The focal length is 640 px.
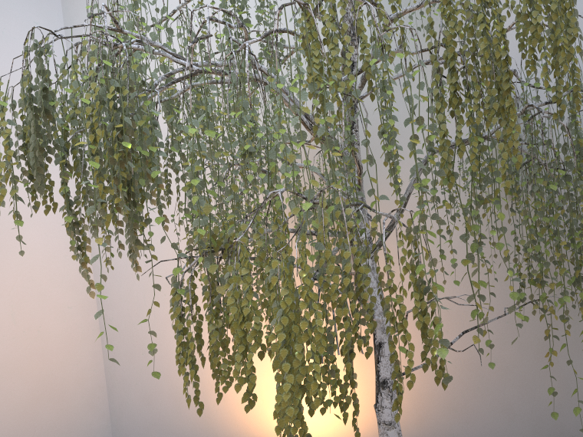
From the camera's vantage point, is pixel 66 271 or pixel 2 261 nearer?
pixel 2 261

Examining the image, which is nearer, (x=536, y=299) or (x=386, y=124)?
(x=386, y=124)

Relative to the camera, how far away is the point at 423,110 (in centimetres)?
308

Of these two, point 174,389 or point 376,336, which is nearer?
point 376,336

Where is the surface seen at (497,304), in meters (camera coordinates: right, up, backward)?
(0.93, -0.39, -2.83)

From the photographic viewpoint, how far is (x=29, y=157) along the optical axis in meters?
2.11

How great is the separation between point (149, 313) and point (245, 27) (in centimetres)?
99

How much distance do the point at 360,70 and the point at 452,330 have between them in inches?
53.8

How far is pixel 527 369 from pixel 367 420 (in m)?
0.91

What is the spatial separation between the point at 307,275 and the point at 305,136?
1.06 feet

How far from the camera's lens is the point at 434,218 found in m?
1.67

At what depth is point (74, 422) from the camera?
4.21 m

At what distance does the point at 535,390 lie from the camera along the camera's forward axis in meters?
2.70

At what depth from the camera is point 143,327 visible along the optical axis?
422cm

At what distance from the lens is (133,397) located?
4.27m

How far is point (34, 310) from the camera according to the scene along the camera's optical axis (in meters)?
4.15

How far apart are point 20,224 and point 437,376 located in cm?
130

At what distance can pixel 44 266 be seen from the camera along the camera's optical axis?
4.25m

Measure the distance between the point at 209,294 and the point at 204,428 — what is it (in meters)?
2.23

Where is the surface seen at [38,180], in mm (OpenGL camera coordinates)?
(-708, 101, -2077)

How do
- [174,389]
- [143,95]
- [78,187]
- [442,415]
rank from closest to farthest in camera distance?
1. [143,95]
2. [78,187]
3. [442,415]
4. [174,389]

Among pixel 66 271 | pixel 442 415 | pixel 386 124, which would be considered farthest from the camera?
pixel 66 271

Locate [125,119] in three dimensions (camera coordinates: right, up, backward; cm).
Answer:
(-45, 27, -197)
